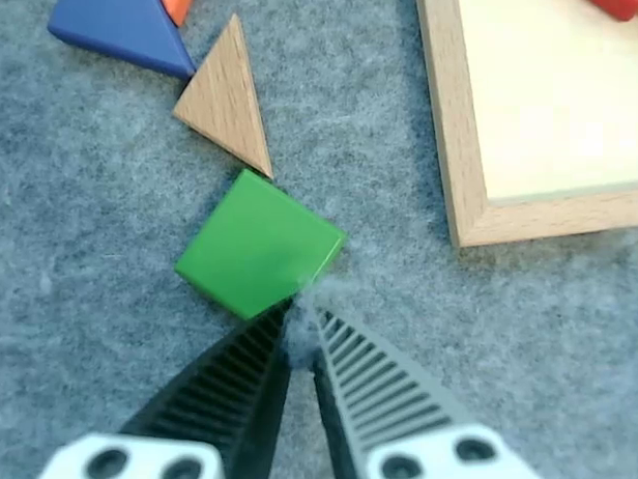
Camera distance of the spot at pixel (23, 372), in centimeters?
14.0 centimeters

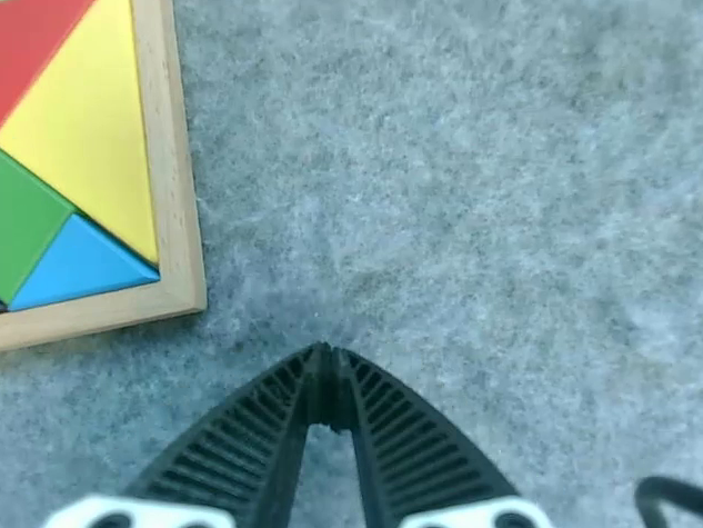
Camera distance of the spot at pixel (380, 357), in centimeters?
13.7 centimeters

